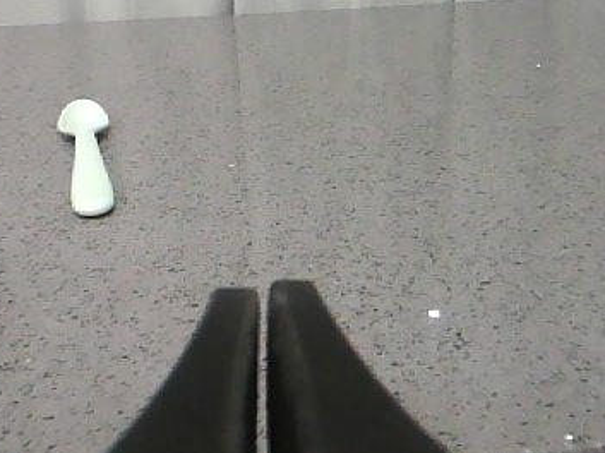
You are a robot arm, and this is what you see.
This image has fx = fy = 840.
What is the Euclidean distance between pixel (521, 217) and the spoon seen at (86, 157)? Tell me briefly.

About 239 mm.

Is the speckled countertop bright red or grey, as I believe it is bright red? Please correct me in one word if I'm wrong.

Grey

Checking: how far is pixel (521, 217) from my camera right now? Tell me briefly.

430 mm, roughly.

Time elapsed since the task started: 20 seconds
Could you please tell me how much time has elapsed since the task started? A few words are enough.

20 seconds

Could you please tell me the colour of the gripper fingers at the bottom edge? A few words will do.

Dark grey or black

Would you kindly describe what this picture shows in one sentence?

A small, pale spoon-like utensil lies on a speckled stone-like surface, with the dark fingers of a gripper visible at the bottom.

By how much does the camera's distance to pixel (122, 308) exceed its distance to pixel (283, 301)? Tell me briefly.

Close to 247 mm.

What's the depth of the spoon seen at (86, 157) in this frame? Tell me briefly.

It's about 480 mm away.

